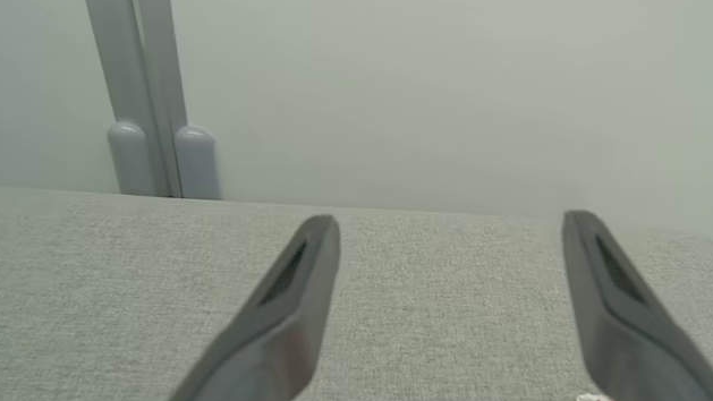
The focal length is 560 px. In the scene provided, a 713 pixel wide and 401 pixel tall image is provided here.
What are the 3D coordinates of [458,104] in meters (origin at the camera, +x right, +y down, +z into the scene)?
(0.112, -0.105, 0.602)

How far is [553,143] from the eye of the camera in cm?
62.8

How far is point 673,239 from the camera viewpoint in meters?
0.380

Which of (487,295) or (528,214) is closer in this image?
(487,295)

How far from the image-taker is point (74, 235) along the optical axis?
32.7cm

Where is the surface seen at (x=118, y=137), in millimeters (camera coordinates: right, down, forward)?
(-253, -68, 634)

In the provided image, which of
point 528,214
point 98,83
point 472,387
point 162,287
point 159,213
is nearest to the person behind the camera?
point 472,387

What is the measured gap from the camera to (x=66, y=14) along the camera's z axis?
0.560 m

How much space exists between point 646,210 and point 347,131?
1.310 feet

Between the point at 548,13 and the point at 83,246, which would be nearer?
the point at 83,246

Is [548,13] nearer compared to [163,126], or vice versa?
[548,13]

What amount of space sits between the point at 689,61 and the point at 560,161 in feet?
0.579

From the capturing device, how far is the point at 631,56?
1.818 ft

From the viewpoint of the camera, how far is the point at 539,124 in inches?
24.12

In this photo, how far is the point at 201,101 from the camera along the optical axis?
616 mm

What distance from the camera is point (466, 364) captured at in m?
0.272

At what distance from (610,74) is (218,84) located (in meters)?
0.416

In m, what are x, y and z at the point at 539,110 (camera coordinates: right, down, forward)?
(0.203, -0.100, 0.601)

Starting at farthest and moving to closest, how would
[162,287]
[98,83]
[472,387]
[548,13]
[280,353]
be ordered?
1. [98,83]
2. [548,13]
3. [162,287]
4. [472,387]
5. [280,353]

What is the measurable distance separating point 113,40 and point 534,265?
1.526ft

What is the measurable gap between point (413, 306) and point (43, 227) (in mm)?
210

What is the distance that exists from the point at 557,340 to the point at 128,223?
9.76 inches

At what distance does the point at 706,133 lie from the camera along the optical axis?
24.03 inches
